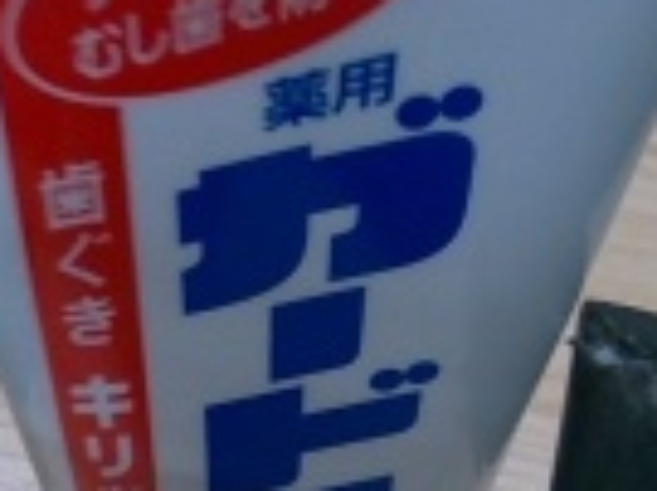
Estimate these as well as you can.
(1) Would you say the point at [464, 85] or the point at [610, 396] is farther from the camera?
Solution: the point at [610, 396]
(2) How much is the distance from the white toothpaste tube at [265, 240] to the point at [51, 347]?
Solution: approximately 1.5 centimetres
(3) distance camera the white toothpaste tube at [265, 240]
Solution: approximately 5.8 centimetres
